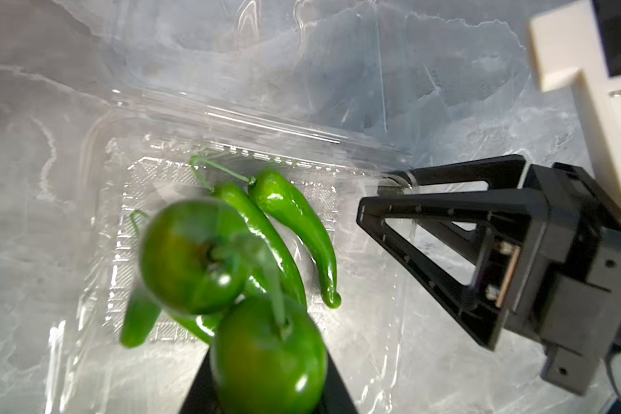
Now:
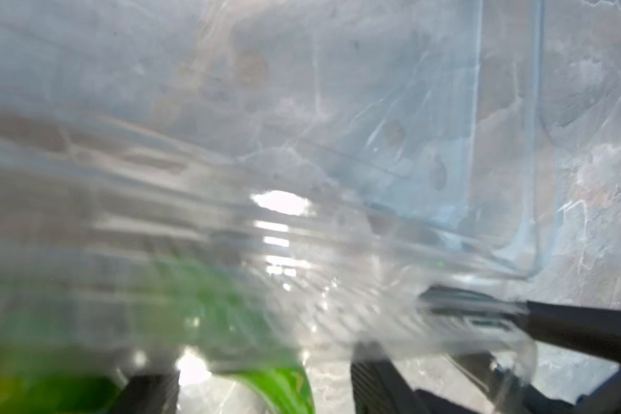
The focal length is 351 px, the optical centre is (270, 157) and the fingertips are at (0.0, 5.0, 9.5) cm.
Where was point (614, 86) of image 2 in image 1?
[519, 69]
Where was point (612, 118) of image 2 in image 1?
[528, 90]
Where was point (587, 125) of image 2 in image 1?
[504, 96]
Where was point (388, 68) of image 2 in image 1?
[343, 84]
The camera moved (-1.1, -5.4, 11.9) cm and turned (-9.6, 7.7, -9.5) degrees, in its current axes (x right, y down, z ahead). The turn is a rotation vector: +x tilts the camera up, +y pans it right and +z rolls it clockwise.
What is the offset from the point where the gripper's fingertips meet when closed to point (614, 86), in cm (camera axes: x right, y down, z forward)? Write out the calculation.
In image 1: (519, 69)
Lens distortion: small
Corrected for the turn = (519, 69) rotated by (9.6, -7.7, 9.5) degrees = (478, 52)
Disparity in x = 478 - 614 = -136 px
Pixels from centre = 478 - 270 = 208 px
Depth = (focal length * move right - pixels from centre * move ahead) / disparity = (351 * (-1.1) - 208 * 11.9) / (-136) = (-386.1 - 2475.2) / (-136) = -2861.3 / (-136) = 21.0 cm
Right of the camera ~ 20.7 cm
Down from the camera ~ -4.0 cm
From the fingertips = (right, down, depth) - fingertips = (20.7, -4.0, 21.0) - (0.0, 5.0, 9.5) = (20.7, -9.0, 11.5) cm
Would closing now pinch that exact spot? no
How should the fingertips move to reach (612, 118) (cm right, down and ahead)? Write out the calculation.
In image 1: (528, 90)
Lens distortion: small
Corrected for the turn = (528, 90) rotated by (9.6, -7.7, 9.5) degrees = (480, 74)
Disparity in x = 480 - 612 = -132 px
Pixels from centre = 480 - 270 = 210 px
Depth = (focal length * move right - pixels from centre * move ahead) / disparity = (351 * (-1.1) - 210 * 11.9) / (-132) = (-386.1 - 2499) / (-132) = -2885.1 / (-132) = 21.9 cm
Right of the camera ~ 21.5 cm
Down from the camera ~ -2.2 cm
From the fingertips = (right, down, depth) - fingertips = (21.5, -2.2, 21.9) - (0.0, 5.0, 9.5) = (21.5, -7.2, 12.4) cm
Would closing now pinch that exact spot? no
